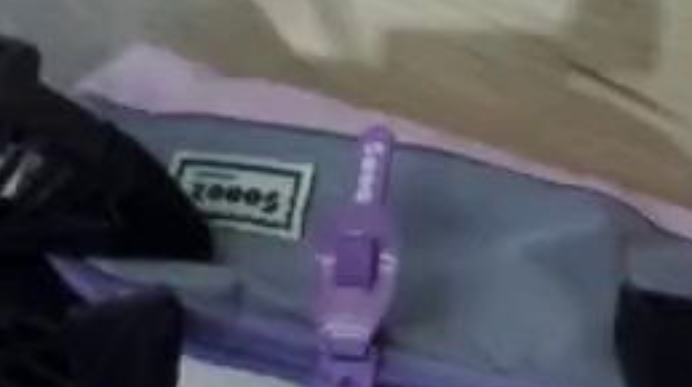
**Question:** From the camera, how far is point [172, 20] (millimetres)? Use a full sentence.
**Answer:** From where the picture was taken, point [172, 20] is about 296 mm away.

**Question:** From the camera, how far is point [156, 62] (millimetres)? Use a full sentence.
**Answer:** From where the picture was taken, point [156, 62] is about 283 mm away.

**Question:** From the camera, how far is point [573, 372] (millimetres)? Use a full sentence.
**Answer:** From where the picture was taken, point [573, 372] is about 207 mm away.

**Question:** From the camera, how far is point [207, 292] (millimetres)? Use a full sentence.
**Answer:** From where the picture was taken, point [207, 292] is about 223 mm away.

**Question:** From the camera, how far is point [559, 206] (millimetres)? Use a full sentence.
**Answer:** From where the picture was taken, point [559, 206] is about 250 mm away.

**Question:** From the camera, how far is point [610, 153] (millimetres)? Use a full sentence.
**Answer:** From where the picture was taken, point [610, 153] is about 279 mm away.

